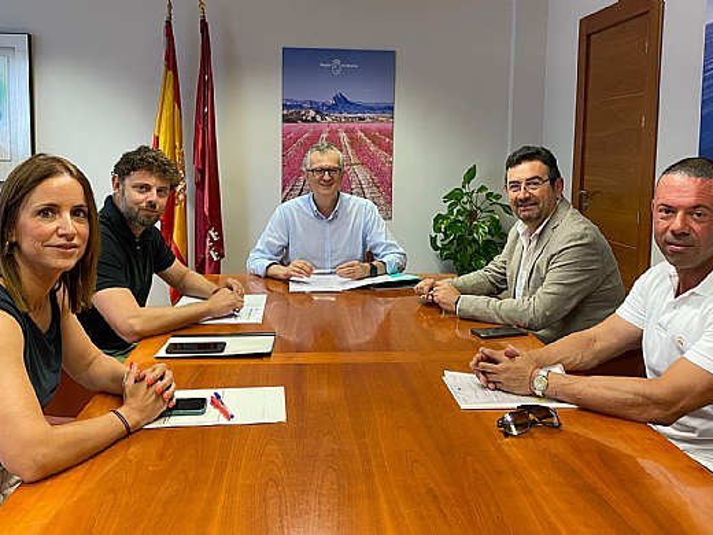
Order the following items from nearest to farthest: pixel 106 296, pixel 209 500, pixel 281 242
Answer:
1. pixel 209 500
2. pixel 106 296
3. pixel 281 242

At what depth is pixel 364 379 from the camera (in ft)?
6.08

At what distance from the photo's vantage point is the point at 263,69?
506cm

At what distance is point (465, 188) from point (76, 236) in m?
3.93

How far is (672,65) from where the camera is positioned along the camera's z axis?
12.0 feet

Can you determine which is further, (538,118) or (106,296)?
(538,118)

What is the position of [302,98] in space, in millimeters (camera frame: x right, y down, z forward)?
(-359, -1121, 5111)

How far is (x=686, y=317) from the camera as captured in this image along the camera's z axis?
1866mm

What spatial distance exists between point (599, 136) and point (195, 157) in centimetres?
245

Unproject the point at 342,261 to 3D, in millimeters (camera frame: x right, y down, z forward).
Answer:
(-72, -31, 3863)

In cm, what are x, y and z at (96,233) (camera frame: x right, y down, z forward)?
(-57, -7, 170)

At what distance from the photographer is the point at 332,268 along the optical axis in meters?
3.83

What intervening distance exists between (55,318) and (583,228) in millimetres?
1734

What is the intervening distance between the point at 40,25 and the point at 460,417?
4.35 m

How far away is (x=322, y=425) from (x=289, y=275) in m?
1.78

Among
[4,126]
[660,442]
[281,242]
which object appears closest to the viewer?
[660,442]

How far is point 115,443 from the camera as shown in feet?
4.74

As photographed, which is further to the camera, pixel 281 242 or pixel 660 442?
pixel 281 242

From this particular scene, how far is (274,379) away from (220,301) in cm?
74

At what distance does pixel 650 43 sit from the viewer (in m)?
3.81

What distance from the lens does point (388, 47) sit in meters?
5.17

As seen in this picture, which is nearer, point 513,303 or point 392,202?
point 513,303

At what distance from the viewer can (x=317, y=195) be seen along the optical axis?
3825 mm
